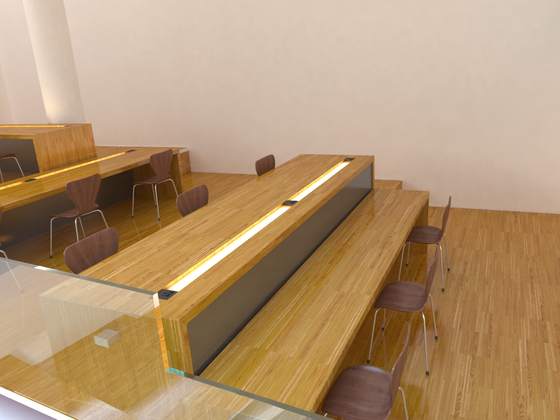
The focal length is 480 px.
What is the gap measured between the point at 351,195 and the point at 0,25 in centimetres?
720

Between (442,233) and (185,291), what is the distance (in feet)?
7.98

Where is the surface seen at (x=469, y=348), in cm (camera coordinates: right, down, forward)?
(122, 90, 313)

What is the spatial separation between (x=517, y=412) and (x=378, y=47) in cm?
431

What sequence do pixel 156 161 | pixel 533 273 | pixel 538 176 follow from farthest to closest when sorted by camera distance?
pixel 538 176 → pixel 156 161 → pixel 533 273

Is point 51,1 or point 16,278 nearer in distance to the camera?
point 16,278

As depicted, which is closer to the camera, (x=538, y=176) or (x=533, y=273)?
(x=533, y=273)

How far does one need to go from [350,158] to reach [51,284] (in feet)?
10.3

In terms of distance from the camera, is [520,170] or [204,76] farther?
[204,76]

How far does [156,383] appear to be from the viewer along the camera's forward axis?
1.90m

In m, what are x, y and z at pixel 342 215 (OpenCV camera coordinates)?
(0.49, 0.04, 3.85)

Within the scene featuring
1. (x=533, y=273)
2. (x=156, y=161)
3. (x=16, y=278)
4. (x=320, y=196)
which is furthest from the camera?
(x=156, y=161)

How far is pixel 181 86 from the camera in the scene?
695 centimetres

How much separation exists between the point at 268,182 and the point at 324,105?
2.61 metres

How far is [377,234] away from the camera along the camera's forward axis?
138 inches

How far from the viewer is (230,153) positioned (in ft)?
22.8

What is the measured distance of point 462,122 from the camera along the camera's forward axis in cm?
555

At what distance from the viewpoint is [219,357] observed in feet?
7.16

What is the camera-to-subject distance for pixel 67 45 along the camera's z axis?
5.67 meters

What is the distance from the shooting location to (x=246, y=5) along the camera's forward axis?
20.3 feet

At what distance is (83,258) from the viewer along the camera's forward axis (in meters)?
2.60

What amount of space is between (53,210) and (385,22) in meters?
4.21

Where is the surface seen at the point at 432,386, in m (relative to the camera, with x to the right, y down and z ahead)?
(0.88, 1.02, 2.80)
